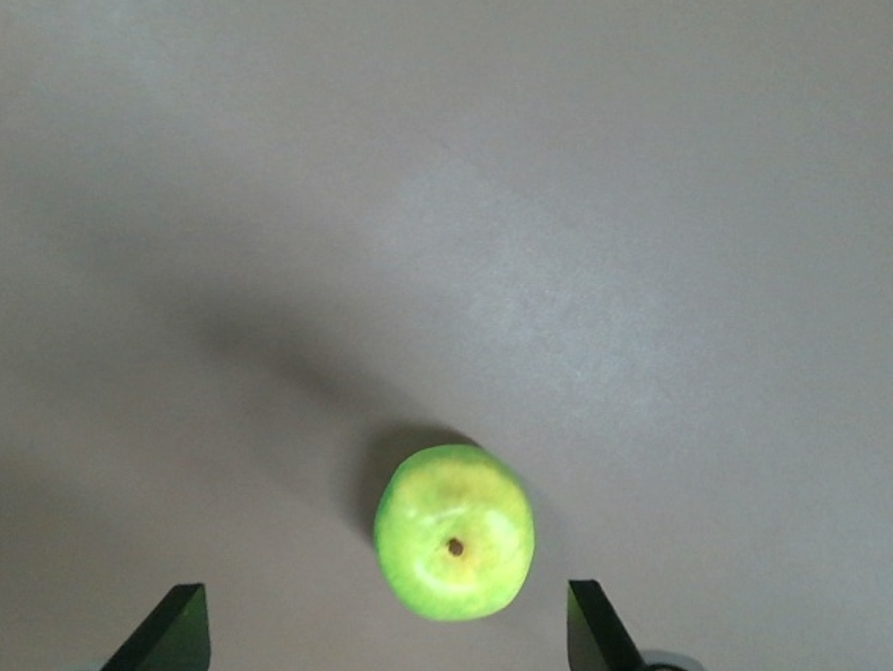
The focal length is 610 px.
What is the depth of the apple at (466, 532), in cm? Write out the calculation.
Physical size: about 6.9 cm
Opposite edges: (374, 532), (534, 532)
Size in pixels = 534 - 374 = 160 px
Distance from the camera = focal length * physical size / size in pixels = 610 * 6.9 / 160 = 26.3 cm
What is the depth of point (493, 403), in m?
0.321
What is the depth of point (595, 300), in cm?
31.5
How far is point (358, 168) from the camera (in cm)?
30.4
